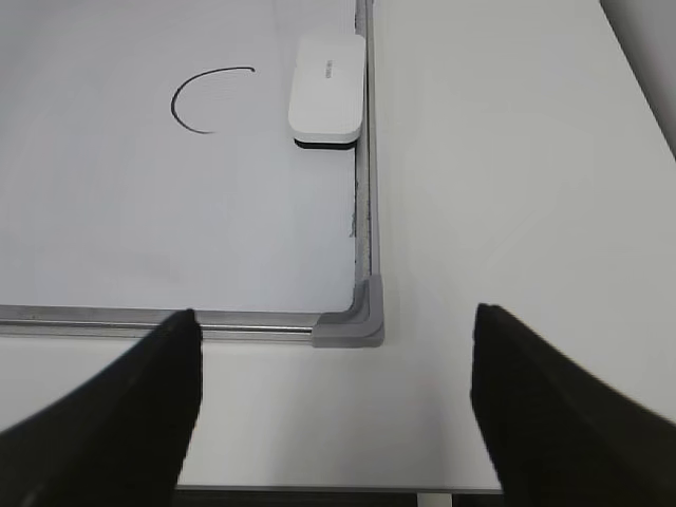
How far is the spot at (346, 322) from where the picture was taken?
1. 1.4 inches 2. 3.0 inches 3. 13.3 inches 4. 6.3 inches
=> 3
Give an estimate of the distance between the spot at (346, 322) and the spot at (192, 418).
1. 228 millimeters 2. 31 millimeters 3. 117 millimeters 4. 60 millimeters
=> 1
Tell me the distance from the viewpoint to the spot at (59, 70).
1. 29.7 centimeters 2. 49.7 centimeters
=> 2
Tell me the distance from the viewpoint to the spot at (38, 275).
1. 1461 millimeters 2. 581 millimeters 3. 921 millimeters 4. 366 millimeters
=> 4
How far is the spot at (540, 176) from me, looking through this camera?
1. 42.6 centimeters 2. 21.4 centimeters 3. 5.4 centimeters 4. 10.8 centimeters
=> 1
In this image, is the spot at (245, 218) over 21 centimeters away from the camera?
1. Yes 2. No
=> 1
